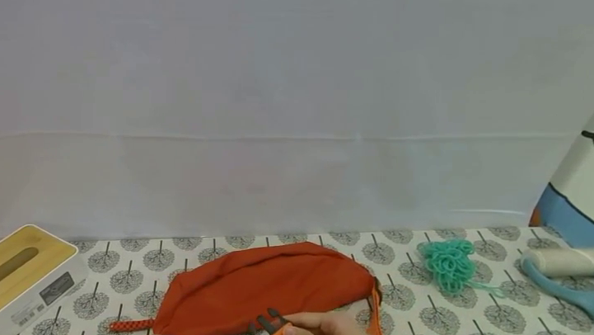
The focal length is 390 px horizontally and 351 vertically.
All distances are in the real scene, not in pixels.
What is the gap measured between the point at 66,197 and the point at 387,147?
1.594ft

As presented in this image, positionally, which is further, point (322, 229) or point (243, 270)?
point (322, 229)

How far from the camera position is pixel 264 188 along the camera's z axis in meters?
0.606

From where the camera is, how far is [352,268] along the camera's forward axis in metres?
0.557

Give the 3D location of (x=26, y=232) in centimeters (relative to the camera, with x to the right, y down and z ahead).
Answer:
(-40.1, 10.3, 52.2)

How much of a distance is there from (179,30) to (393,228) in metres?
0.474

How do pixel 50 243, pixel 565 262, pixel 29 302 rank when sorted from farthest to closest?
1. pixel 565 262
2. pixel 50 243
3. pixel 29 302

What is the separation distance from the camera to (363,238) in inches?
26.34

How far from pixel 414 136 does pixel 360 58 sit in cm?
15.2

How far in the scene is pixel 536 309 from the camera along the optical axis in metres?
0.582

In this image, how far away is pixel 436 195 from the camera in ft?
2.192

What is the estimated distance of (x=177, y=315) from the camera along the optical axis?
46.0 centimetres

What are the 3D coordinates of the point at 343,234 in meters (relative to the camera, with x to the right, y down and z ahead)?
(0.078, 0.125, 0.673)

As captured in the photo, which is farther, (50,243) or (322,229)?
(322,229)

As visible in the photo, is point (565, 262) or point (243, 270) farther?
point (565, 262)

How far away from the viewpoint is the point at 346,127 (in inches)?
22.45

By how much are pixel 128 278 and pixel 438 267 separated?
1.491 feet

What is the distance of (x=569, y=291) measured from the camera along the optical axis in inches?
23.96

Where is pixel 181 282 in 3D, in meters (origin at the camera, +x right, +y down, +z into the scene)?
(-0.155, 0.172, 0.504)

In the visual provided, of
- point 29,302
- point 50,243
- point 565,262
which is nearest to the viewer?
point 29,302

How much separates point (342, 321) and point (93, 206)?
1.370 feet

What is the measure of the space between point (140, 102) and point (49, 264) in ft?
0.897

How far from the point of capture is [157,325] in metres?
0.444
